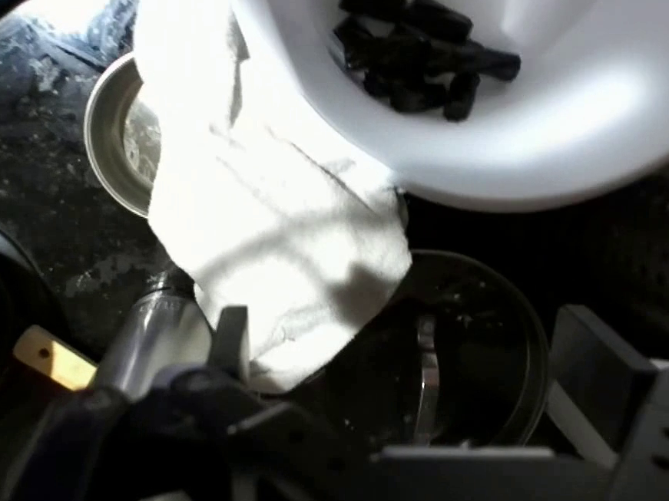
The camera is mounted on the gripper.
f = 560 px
Operator: How long would a straight line from the surface at (312, 239) to the surface at (360, 476) be?
[a] 370mm [b] 247mm
Robot: b
Operator: What depth would a depth sensor at the camera report for the surface at (171, 79)?
[a] 619mm [b] 321mm [c] 166mm
Robot: b
Operator: Looking at this photo, what's the depth of the surface at (501, 440)?
[a] 285mm [b] 836mm [c] 488mm [d] 166mm
Robot: c
Operator: 140mm — is the surface at (360, 476) closer than that to the camera?
[a] No [b] Yes
Robot: b
Operator: What's the camera depth reading for the surface at (644, 374)?
[a] 278mm [b] 129mm [c] 60mm [d] 598mm
Robot: b
Operator: Can you see whether the surface at (563, 380) or the surface at (399, 106) is farther from the camera?
[a] the surface at (399, 106) [b] the surface at (563, 380)
Robot: a
Operator: Judging from the image, how far is the surface at (644, 374) from the surface at (563, 380)?
[a] 77mm [b] 31mm [c] 49mm [d] 120mm
Robot: b
Operator: Could you estimate how far the surface at (312, 239) is from the camera?
[a] 325mm [b] 624mm
Robot: a
